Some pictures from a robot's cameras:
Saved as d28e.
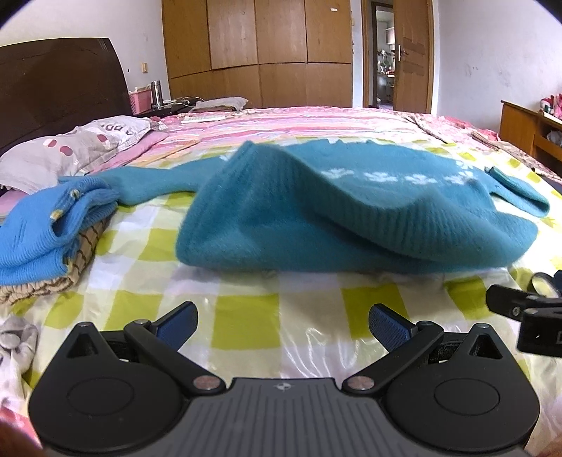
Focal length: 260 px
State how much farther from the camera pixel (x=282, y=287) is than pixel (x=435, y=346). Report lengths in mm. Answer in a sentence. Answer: I'd say 156 mm.
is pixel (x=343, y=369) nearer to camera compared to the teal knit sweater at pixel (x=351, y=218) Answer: yes
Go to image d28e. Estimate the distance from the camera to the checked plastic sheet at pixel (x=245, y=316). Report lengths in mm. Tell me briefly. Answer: 210 mm, roughly.
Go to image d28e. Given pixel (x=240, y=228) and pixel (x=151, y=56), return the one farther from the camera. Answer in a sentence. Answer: The more distant is pixel (x=151, y=56).
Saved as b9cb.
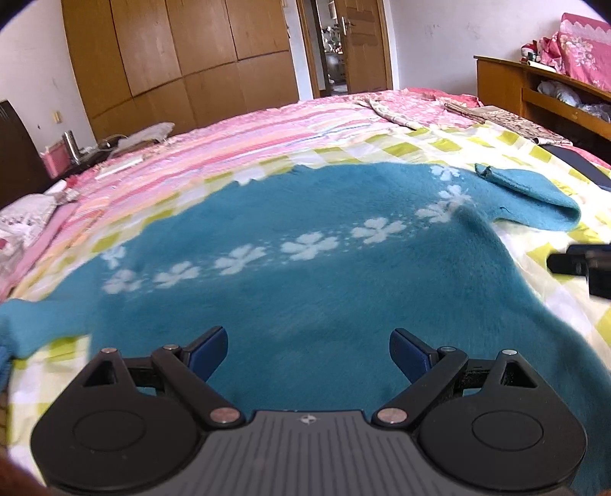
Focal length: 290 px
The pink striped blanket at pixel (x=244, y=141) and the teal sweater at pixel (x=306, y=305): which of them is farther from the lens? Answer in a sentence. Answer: The pink striped blanket is further away.
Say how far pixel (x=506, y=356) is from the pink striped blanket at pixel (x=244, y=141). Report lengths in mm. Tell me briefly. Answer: Around 745 mm, point to point.
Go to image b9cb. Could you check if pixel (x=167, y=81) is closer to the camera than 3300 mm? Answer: yes
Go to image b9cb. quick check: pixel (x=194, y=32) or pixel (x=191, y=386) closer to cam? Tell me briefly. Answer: Going with pixel (x=191, y=386).
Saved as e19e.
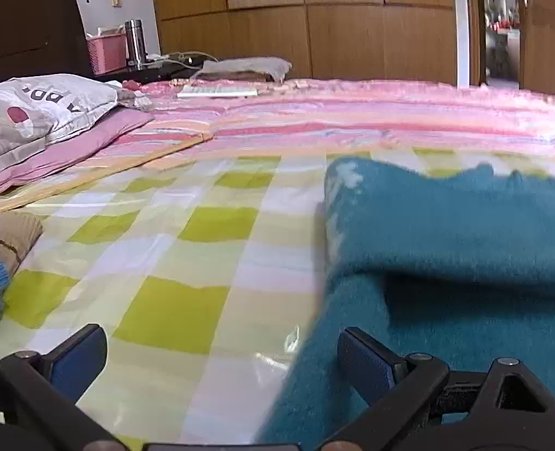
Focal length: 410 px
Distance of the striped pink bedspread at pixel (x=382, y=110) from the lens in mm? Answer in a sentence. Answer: I'd estimate 727 mm.
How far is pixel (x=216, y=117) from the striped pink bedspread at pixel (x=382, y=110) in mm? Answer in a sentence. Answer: It's about 318 mm.
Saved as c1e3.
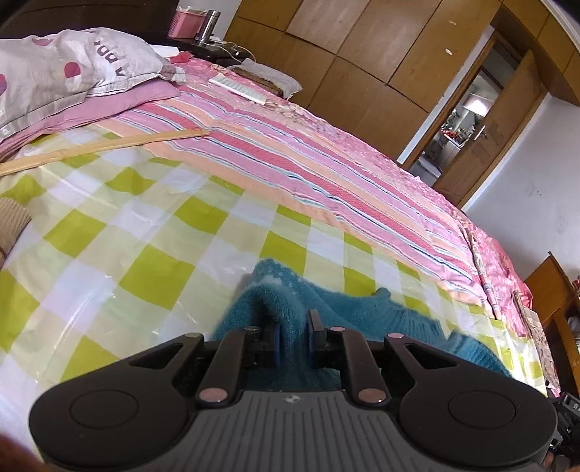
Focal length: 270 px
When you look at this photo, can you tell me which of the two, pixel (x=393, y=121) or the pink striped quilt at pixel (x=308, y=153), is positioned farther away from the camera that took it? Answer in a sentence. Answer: It's pixel (x=393, y=121).
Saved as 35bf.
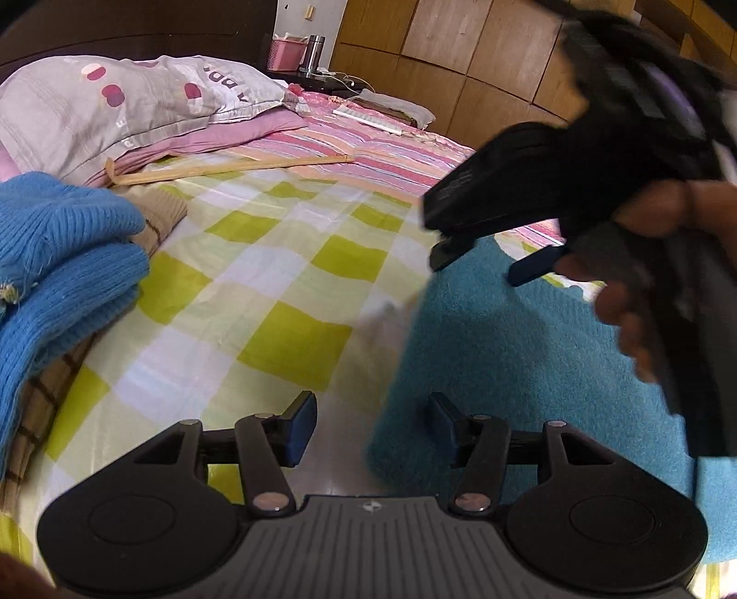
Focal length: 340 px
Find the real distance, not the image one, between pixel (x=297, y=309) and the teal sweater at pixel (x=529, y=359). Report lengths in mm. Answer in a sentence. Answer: That's roughly 155 mm.
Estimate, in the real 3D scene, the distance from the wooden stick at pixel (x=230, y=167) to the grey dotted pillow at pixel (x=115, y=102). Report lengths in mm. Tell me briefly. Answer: Roughly 196 mm in a straight line.
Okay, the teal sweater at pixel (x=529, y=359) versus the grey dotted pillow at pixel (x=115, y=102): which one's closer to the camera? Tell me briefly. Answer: Closer: the teal sweater
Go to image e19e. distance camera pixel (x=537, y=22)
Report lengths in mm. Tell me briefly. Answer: Approximately 1907 mm.
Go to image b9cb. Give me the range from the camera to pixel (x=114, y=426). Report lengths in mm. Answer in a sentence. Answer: Its depth is about 46 mm.
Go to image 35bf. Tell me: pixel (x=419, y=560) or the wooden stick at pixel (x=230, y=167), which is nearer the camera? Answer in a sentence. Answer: The closer one is pixel (x=419, y=560).
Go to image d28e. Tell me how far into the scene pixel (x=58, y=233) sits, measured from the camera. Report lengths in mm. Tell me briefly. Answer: Somewhere near 206 mm.
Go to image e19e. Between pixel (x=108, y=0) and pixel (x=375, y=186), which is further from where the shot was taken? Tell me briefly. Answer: Farther: pixel (x=108, y=0)
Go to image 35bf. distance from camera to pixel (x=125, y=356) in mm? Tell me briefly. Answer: Close to 160 mm.
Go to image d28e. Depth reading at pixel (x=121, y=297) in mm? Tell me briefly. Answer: 221 mm, roughly.
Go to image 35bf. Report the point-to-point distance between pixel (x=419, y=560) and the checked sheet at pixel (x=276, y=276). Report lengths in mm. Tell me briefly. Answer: Around 227 mm, point to point.
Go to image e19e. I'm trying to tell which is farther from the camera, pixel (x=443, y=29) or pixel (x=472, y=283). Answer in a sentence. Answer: My answer is pixel (x=443, y=29).
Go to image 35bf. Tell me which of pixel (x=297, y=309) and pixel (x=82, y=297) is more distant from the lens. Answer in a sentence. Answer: It would be pixel (x=297, y=309).
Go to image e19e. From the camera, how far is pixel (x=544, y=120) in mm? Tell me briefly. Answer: 673 mm or so.
